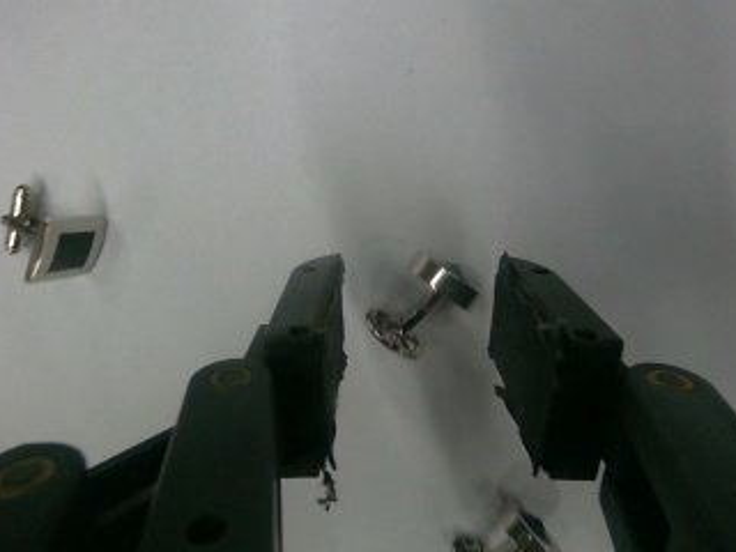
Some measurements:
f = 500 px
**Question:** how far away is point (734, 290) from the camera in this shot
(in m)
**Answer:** Point (734, 290) sits about 0.120 m away.

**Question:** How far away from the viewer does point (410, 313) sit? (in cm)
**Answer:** I'd say 12.4 cm.

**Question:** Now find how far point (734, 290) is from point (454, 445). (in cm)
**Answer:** Around 7.9 cm.

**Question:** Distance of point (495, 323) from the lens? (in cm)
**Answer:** It's roughly 10.6 cm from the lens.

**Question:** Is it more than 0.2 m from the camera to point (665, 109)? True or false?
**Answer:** False

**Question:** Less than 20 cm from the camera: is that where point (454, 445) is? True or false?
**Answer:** True

